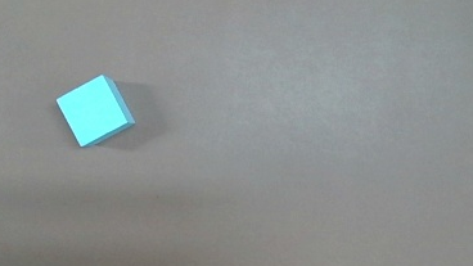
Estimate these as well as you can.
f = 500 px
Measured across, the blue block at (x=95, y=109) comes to 0.064 meters.
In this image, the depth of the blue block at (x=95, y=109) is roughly 0.543 meters.
